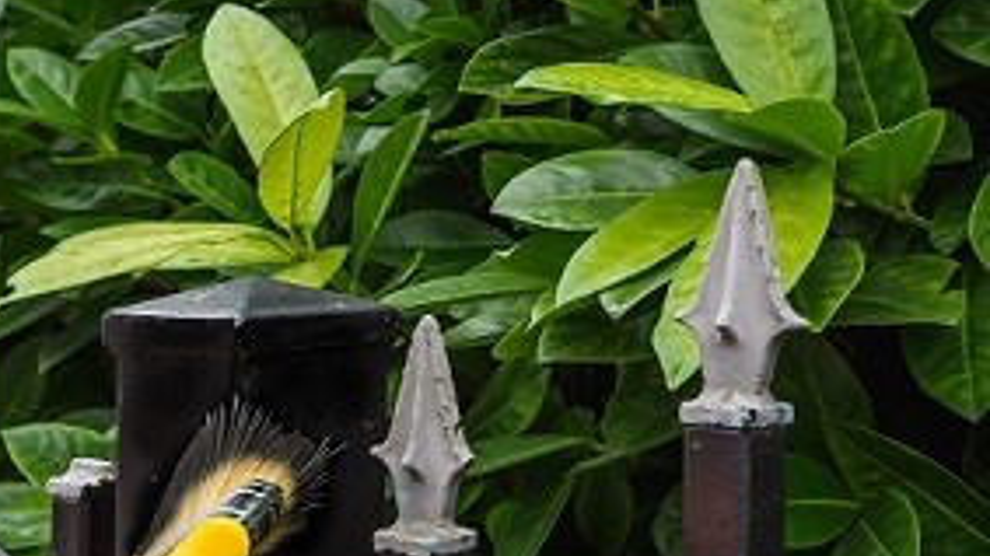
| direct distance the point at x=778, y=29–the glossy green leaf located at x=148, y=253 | 27 centimeters |
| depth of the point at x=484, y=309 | 151 centimeters |
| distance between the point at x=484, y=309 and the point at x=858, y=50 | 19 centimeters |
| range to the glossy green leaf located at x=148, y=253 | 153 centimeters |
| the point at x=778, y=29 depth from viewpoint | 140 centimeters |
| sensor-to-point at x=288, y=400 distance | 133 centimeters |
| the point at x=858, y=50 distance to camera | 141 centimeters |
